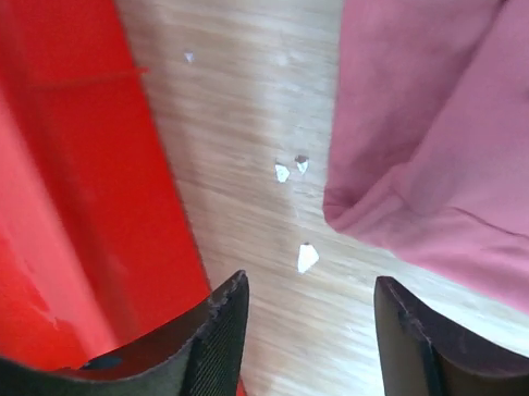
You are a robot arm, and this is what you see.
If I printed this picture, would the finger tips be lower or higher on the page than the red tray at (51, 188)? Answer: Lower.
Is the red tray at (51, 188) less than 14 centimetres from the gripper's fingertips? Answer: Yes.
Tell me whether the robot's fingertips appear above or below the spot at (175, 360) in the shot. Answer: Above.
